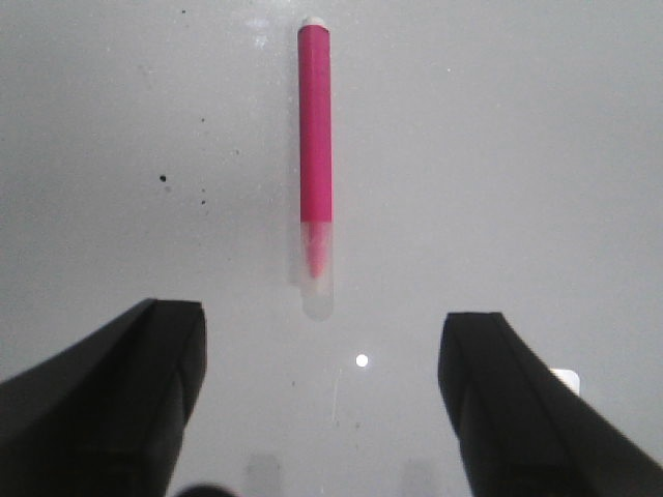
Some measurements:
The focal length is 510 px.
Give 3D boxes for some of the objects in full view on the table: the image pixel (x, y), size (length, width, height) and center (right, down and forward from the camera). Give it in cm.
pink pen: [316, 174]; [13.9, 1.5, 1.6]; [-0.8, -4.7, 24.7] cm

